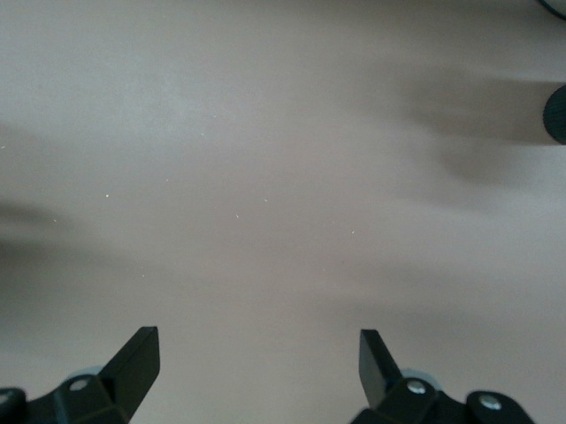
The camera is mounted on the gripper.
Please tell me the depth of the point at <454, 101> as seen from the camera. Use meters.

0.529m

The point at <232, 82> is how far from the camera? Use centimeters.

53.6cm

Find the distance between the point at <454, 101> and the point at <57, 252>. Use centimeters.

69.9cm

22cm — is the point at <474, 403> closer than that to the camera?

Yep

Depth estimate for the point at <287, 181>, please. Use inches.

21.8in

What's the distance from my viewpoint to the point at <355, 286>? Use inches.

22.6in

